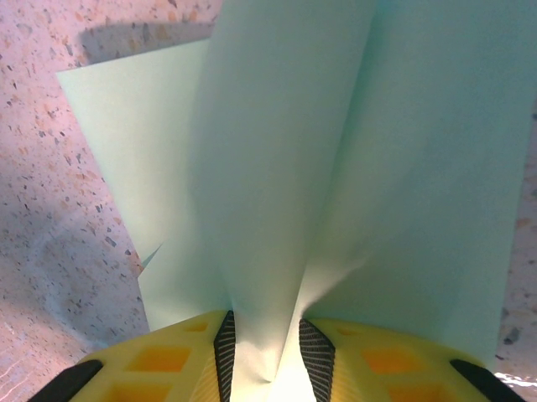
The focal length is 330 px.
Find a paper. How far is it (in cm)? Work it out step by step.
Location: (215, 140)
Opposite edges: (115, 200), (517, 200)
Apparent size = 517 - 115 = 402 px
Physical size ≈ 9.9 cm
Depth = focal length · physical size / apparent size = 330 · 9.9 / 402 = 8.1 cm
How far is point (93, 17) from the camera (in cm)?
7.4
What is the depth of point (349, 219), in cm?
6.9
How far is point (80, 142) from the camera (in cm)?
9.6
